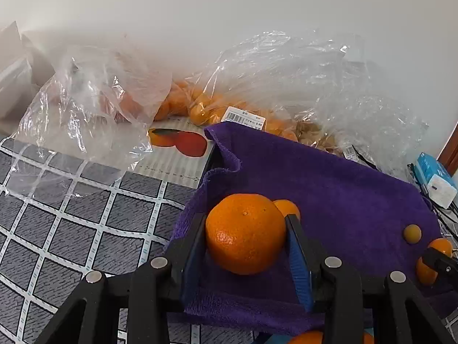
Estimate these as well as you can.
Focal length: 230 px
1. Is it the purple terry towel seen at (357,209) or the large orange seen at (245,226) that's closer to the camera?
Should be the large orange.
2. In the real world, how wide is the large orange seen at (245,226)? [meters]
It measures about 0.038 meters.
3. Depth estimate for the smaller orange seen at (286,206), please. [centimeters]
Depth: 18.7 centimeters.
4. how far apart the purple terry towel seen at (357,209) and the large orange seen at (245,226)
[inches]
Around 8.5 inches, point to point.
